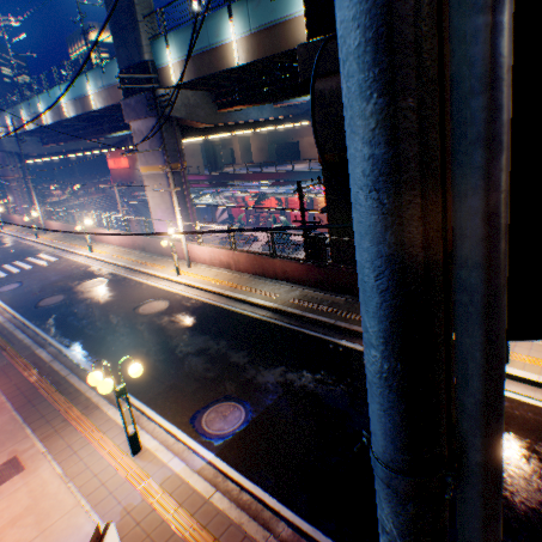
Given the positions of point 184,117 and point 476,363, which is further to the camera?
point 184,117

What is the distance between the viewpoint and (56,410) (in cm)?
1058

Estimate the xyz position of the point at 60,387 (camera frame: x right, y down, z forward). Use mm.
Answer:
(-6145, 3303, 11582)

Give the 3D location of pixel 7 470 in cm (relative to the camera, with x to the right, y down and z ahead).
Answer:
(-577, 430, 891)

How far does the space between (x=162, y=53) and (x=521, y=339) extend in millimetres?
23108

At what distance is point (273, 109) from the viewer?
2699cm

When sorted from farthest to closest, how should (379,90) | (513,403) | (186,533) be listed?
1. (513,403)
2. (186,533)
3. (379,90)

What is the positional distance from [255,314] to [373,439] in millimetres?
13535

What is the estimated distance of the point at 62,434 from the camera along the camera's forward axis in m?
9.71

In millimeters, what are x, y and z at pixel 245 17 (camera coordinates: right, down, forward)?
(-1101, -11037, 15464)

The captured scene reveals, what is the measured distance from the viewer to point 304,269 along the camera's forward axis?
15.5 meters

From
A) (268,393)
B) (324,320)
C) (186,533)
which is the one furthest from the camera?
(324,320)

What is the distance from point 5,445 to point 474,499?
37.6 feet

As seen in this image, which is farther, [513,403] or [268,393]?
[268,393]

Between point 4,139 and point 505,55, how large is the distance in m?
52.6

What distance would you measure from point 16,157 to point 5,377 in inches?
1583

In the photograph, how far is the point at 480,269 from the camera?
37.2 inches

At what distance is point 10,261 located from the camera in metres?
27.2

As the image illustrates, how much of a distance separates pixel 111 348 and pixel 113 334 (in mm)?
1111

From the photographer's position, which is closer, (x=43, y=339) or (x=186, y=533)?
(x=186, y=533)

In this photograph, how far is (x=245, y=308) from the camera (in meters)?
15.2

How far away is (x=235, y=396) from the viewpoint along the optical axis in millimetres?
10468

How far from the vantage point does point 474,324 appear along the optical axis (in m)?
1.01
